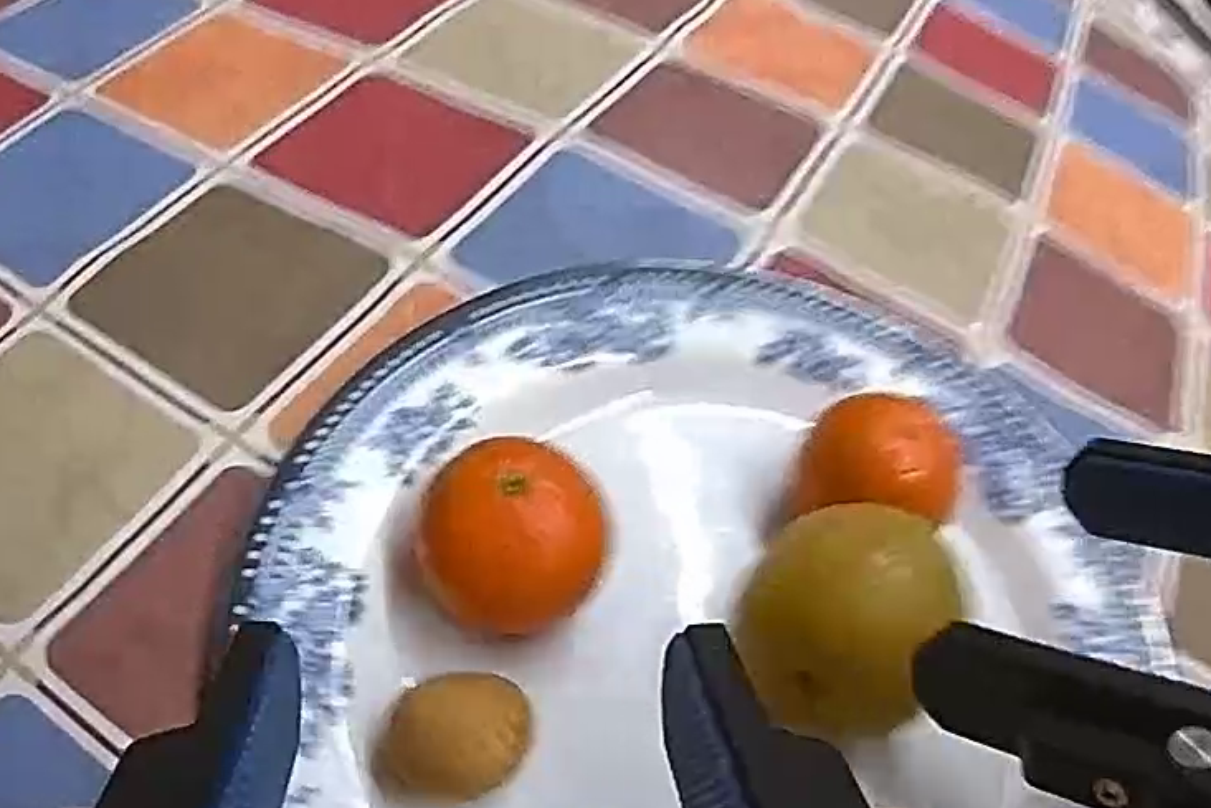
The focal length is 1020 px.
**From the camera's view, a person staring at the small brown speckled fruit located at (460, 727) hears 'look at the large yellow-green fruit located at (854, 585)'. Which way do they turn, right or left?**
right

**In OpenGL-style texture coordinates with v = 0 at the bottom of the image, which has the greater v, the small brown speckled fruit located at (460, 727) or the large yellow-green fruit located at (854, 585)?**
the large yellow-green fruit

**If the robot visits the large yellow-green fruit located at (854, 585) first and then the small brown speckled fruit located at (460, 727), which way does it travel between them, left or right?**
left

